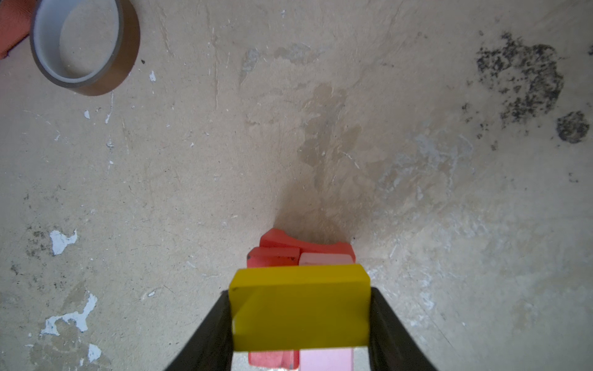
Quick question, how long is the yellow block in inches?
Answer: 1.9
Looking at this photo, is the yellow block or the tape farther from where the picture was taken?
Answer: tape
